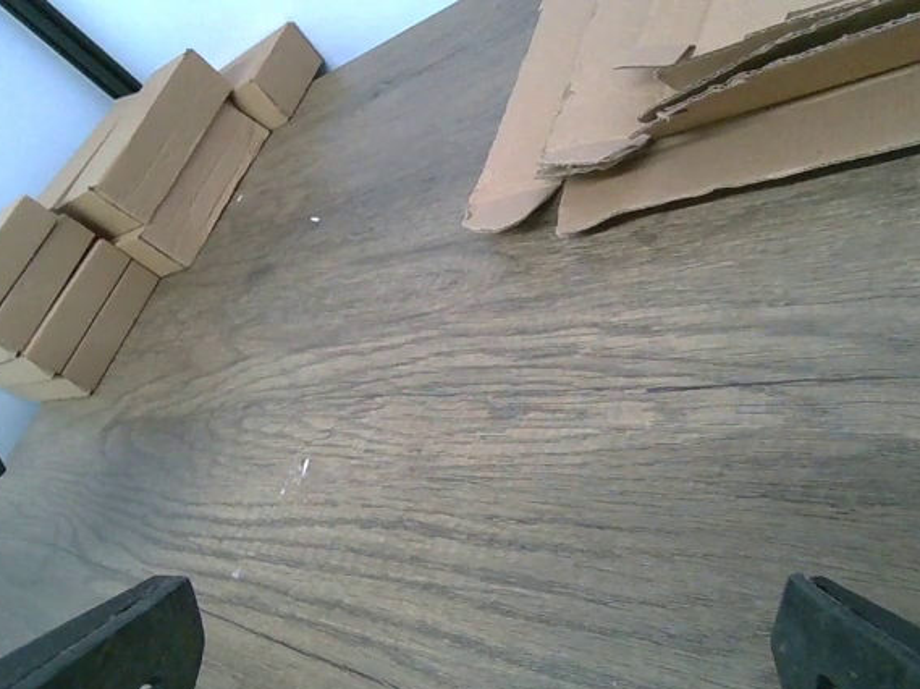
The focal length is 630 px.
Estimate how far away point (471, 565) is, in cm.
24.0
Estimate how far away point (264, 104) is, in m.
0.64
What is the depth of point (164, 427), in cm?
45.9
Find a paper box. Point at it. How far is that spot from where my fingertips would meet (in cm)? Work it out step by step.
Where the fingertips would meet: pixel (487, 616), depth ≈ 9.5 cm
Paper box: pixel (133, 169), depth ≈ 56.9 cm
Forward = object depth - fingertip depth = 56.9 - 9.5 = 47.4 cm
Right of the fingertips ≈ -31.5 cm
Down from the fingertips ≈ -23.4 cm
Distance = √(forward² + right² + down²) = √(47.4² + (-31.5)² + (-23.4)²) = 61.5 cm
